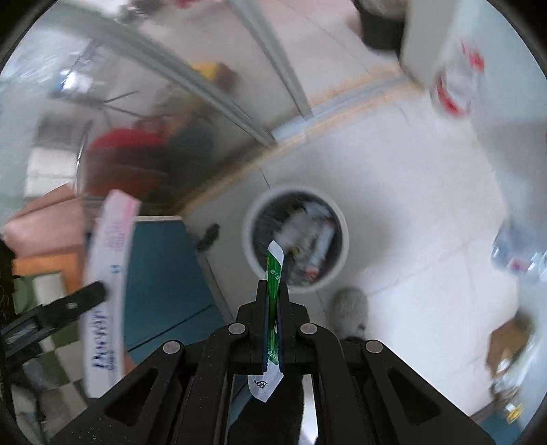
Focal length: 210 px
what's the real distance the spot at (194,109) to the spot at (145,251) The distance is about 0.423 meters.
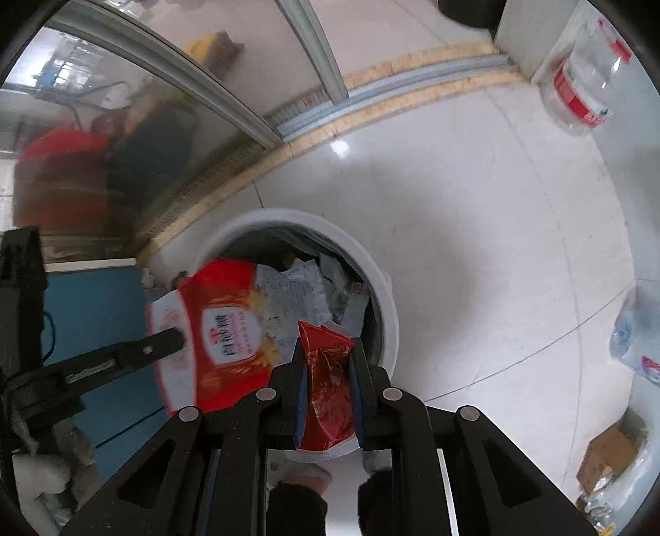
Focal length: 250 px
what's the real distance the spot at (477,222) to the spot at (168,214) The distance is about 0.728 meters.
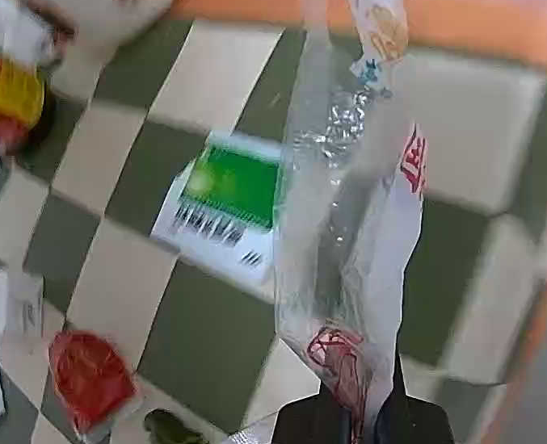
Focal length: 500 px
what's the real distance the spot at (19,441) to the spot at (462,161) The distance is about 0.358 meters.
